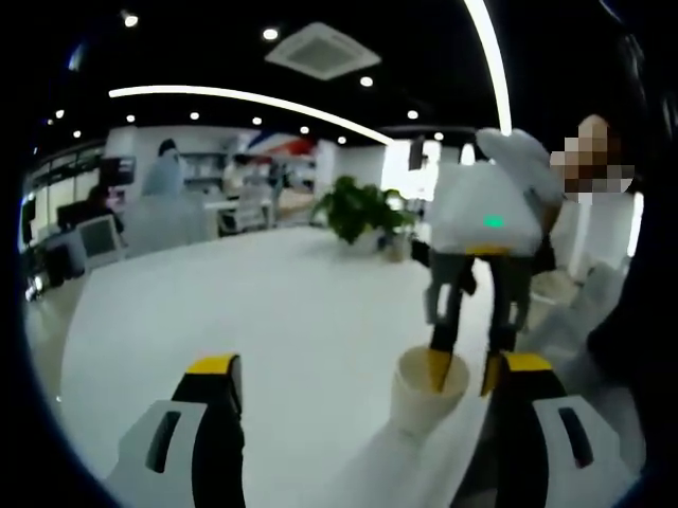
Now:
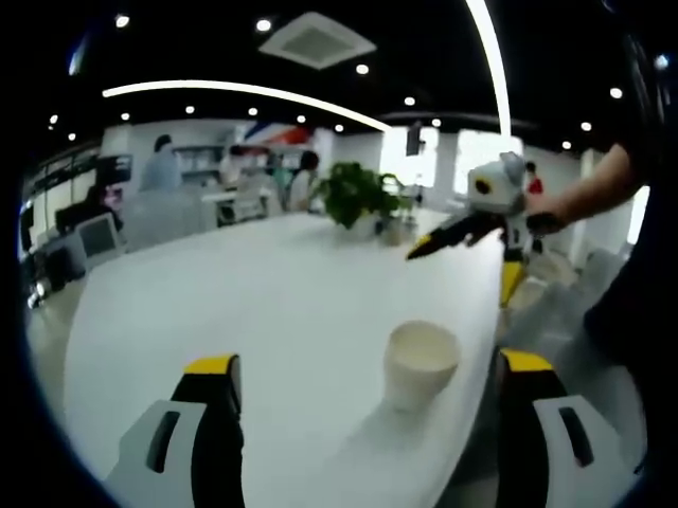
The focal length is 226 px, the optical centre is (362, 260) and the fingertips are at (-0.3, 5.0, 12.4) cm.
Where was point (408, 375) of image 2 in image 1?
[416, 401]
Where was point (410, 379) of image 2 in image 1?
[419, 404]
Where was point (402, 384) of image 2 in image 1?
[410, 409]
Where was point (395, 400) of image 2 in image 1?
[402, 422]
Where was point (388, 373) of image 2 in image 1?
[395, 394]
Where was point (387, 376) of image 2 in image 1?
[394, 397]
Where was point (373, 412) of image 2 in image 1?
[379, 431]
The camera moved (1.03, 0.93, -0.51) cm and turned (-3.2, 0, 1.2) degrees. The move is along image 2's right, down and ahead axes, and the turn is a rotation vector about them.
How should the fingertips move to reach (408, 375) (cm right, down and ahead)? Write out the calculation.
Same point in image 1: (416, 401)
Lens distortion: too large to triangulate
Depth by eye ≈ 17.3 cm
Right of the camera ≈ 3.9 cm
Down from the camera ≈ 9.8 cm
From the fingertips = (right, down, depth) - fingertips = (3.9, 9.8, 17.3) - (-0.3, 5.0, 12.4) = (4.2, 4.8, 4.9) cm
Would closing now pinch that exact spot? no
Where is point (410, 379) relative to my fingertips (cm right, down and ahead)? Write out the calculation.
Same point in image 1: (419, 404)
Lens distortion: too large to triangulate
Depth by eye ≈ 17.4 cm
Right of the camera ≈ 4.2 cm
Down from the camera ≈ 10.3 cm
From the fingertips = (right, down, depth) - fingertips = (4.2, 10.3, 17.4) - (-0.3, 5.0, 12.4) = (4.5, 5.3, 5.0) cm
Would closing now pinch that exact spot? no
